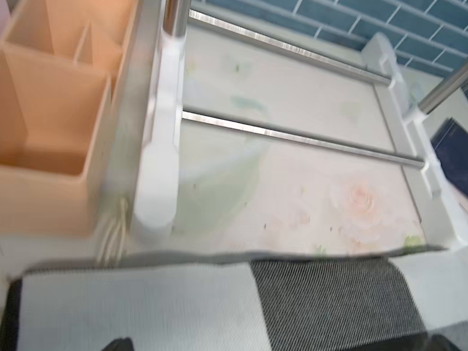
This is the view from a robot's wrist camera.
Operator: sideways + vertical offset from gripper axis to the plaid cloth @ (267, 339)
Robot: 0.8 cm left and 13.7 cm down.
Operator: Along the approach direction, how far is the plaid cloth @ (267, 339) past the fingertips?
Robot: 9.9 cm.
